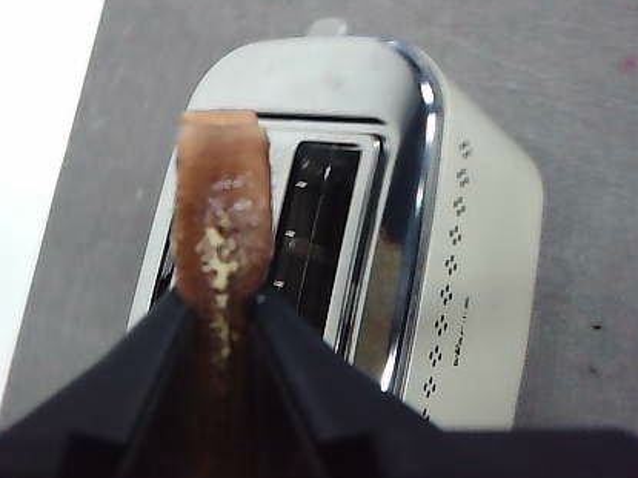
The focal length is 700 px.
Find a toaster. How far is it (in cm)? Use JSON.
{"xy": [409, 203], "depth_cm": 29.8}
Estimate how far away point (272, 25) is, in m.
0.624
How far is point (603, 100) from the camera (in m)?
0.432
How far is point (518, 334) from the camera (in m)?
0.388
